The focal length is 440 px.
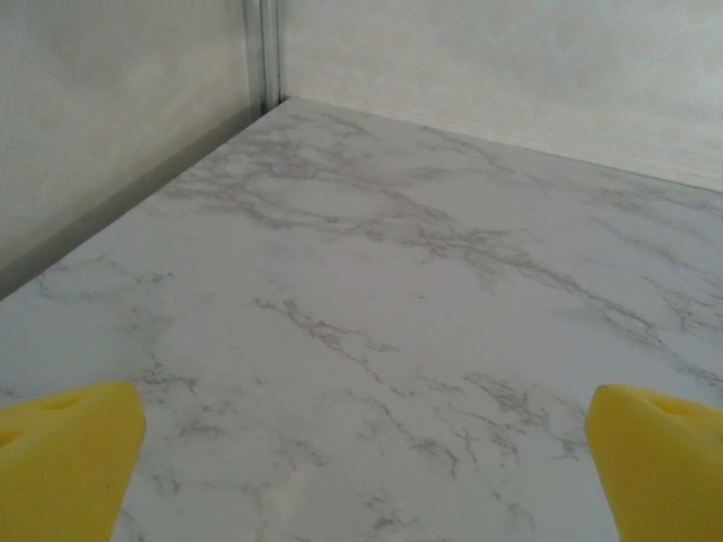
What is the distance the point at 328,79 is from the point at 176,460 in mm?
450

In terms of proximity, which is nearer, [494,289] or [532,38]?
[494,289]

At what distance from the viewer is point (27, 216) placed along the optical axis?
1.025 feet

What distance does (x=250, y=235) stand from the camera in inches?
13.44

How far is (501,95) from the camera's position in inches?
18.41

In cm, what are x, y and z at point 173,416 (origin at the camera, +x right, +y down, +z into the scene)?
(-9.6, 7.6, 22.6)

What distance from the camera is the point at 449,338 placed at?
27.9 cm

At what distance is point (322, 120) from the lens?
1.660 feet

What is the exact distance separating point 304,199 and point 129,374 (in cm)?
20.1

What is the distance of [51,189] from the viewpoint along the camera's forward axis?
32.4 centimetres

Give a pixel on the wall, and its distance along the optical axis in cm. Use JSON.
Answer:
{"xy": [266, 102], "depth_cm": 55.2}

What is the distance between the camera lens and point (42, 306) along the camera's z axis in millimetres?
275

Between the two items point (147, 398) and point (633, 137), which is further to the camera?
point (633, 137)

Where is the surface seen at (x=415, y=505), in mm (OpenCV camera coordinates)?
(25, 109, 203)

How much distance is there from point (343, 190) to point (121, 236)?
0.18 m

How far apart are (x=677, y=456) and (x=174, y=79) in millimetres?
460

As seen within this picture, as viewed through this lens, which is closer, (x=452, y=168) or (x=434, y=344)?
(x=434, y=344)

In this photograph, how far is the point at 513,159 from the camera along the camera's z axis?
0.47 meters
